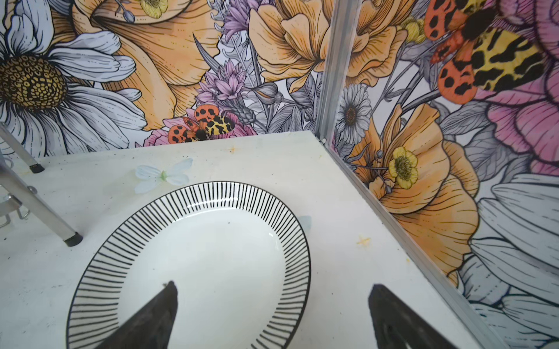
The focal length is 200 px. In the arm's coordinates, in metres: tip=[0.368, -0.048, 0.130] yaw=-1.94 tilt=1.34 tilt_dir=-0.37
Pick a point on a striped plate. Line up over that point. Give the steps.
Striped plate: at (196, 251)
Going straight down, the gripper lands at: (271, 343)
Offset right in the picture ≈ -0.085 m
Offset up in the picture ≈ 0.087 m
Picture right, in the arm's axes = (cos(yaw), sin(yaw)) = (cos(-1.94), sin(-1.94)) = (-0.361, -0.933)
Picture up, in the arm's axes = (-sin(yaw), cos(yaw)) = (0.933, -0.361)
Move = offset right * picture right + offset up * picture up = -0.085 * (-0.361, -0.933) + 0.087 * (0.933, -0.361) = (0.112, 0.048) m
Goal = tip + move = (0.368, -0.048) + (0.112, 0.048) = (0.480, 0.000) m
Distance to move = sqrt(0.112^2 + 0.048^2) = 0.122 m
Lined up before moving (within 0.02 m)? 0.122 >= 0.02, so no
